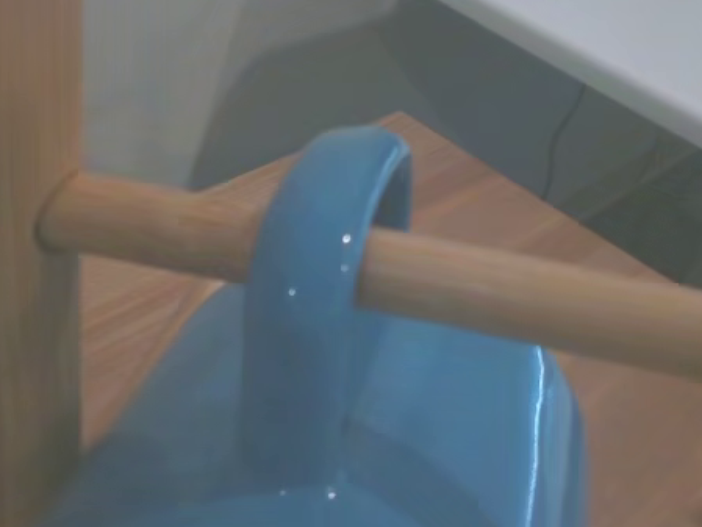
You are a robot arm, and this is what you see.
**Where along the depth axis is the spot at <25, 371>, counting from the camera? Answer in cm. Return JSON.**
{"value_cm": 12.6}

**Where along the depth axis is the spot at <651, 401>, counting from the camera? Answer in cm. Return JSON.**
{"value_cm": 43.6}

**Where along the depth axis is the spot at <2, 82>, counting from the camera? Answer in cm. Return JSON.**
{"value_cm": 10.2}

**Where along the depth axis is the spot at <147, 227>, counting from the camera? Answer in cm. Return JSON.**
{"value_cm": 11.0}

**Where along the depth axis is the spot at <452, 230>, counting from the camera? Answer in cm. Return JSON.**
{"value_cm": 50.9}

